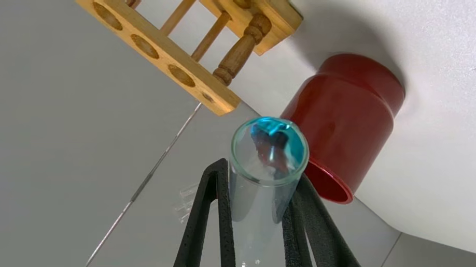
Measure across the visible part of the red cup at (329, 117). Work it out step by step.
Actual size ≈ 7.3 cm
Opposite edges: (293, 97), (381, 147)
Apparent size = √((381 − 293)² + (147 − 97)²) = 101 px
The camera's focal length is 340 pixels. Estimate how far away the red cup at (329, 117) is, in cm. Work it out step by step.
Depth = focal length × actual size / apparent size = 340 × 7.3 / 101 = 24.6 cm
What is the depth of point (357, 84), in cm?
23.1
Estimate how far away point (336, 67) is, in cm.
24.4
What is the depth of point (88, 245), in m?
0.427
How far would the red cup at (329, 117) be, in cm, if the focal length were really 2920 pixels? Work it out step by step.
Depth = focal length × actual size / apparent size = 2920 × 7.3 / 101 = 211.0 cm
